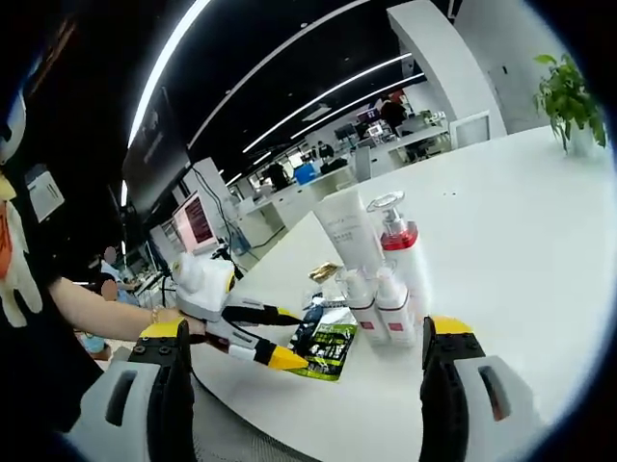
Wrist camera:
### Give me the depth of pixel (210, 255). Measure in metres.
The camera depth at pixel (210, 255) is 0.710 m.

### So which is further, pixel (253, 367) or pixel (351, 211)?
From the camera's viewpoint, the farther of pixel (253, 367) and pixel (351, 211) is pixel (253, 367).

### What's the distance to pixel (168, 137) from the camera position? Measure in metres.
The picture puts pixel (168, 137) at a depth of 0.545 m.

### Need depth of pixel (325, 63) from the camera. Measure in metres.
The camera depth at pixel (325, 63) is 2.864 m.

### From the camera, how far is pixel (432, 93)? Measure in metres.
Relative to the camera, pixel (432, 93) sits at a depth of 3.903 m.

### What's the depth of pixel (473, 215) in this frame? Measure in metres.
The range from the camera to pixel (473, 215) is 0.324 m.

